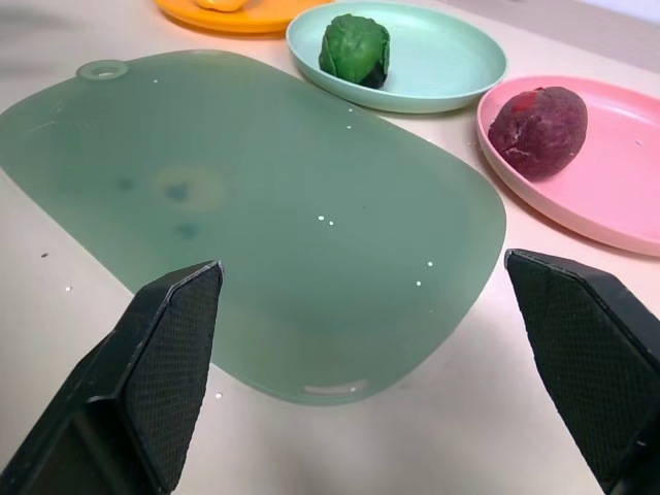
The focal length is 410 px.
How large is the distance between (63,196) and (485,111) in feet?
0.914

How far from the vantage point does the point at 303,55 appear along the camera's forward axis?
13.83 inches

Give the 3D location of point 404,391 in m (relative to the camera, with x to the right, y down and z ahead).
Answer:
(0.031, 0.059, 0.166)

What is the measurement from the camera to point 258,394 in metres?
0.161

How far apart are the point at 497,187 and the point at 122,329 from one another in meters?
0.250

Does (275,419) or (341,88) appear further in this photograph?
(341,88)

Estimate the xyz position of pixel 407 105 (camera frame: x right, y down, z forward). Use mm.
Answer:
(59, -103, 299)

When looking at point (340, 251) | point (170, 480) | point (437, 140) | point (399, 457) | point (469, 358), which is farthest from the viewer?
point (437, 140)

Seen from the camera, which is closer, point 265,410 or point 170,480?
point 170,480

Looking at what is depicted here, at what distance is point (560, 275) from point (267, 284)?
0.450 ft

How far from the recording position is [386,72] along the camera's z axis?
315 millimetres

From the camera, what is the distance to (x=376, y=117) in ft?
1.001

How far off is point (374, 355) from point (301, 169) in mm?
128

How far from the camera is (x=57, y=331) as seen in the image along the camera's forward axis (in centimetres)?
17.1

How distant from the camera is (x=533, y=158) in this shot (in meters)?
0.251

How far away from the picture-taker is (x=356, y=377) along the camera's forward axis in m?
0.168

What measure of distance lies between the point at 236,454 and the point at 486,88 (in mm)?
296

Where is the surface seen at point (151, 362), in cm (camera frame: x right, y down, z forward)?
(-2.7, 1.8, 6.3)

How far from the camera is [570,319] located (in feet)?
0.251

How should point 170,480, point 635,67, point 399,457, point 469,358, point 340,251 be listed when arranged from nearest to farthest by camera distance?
1. point 170,480
2. point 399,457
3. point 469,358
4. point 340,251
5. point 635,67

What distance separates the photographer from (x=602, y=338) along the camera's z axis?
0.068m

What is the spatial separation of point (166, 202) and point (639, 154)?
33.0cm

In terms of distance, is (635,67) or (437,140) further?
(635,67)
